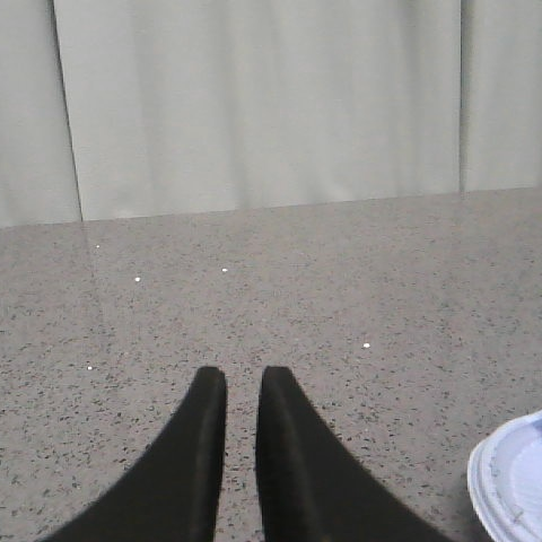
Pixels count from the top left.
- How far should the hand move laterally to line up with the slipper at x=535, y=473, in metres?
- 0.107 m right
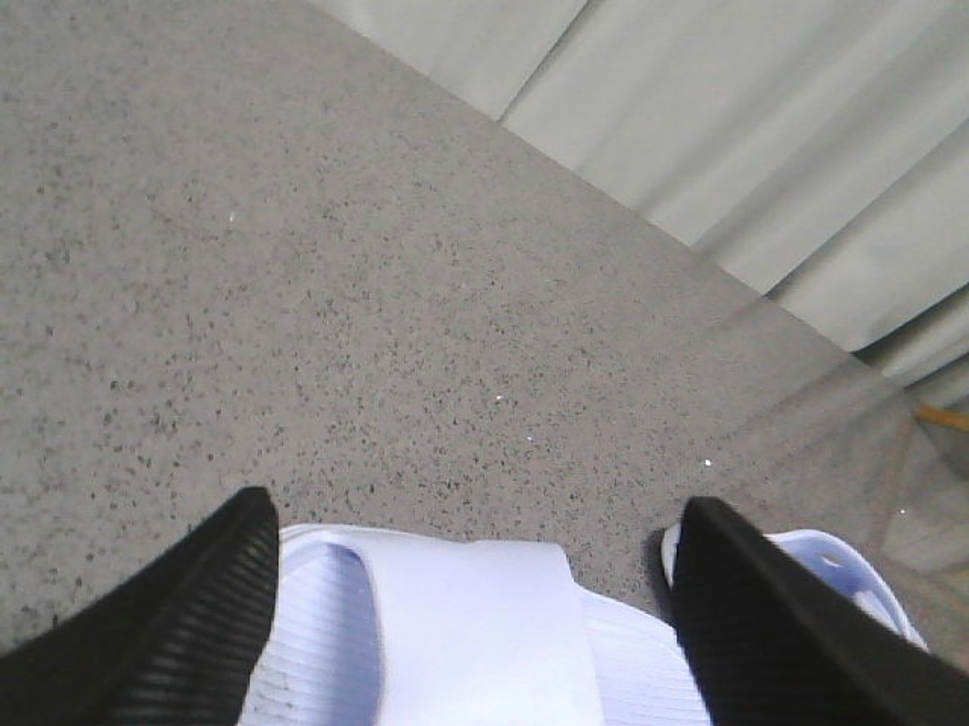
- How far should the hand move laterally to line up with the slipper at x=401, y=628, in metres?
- 0.024 m left
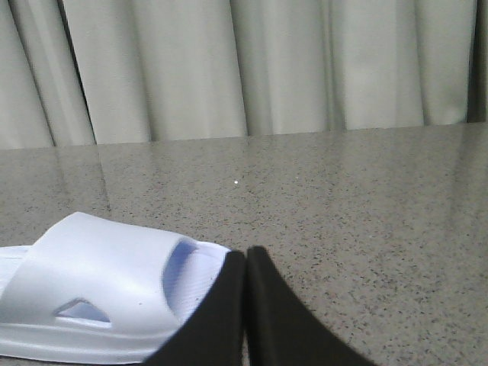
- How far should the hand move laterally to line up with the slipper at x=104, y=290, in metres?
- 0.078 m left
